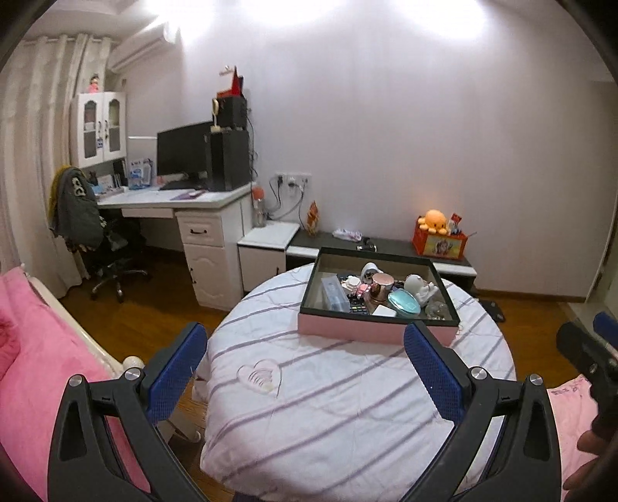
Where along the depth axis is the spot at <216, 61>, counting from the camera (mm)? Somewhere near 1232 millimetres.
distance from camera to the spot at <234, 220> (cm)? I'd say 132.4 centimetres.
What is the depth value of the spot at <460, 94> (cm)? Roughly 103.0 centimetres.
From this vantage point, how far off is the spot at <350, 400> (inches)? Roughly 10.7 inches.
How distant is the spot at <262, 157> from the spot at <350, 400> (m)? Somewhere around 1.539 metres.
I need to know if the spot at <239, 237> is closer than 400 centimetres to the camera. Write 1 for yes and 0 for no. 1
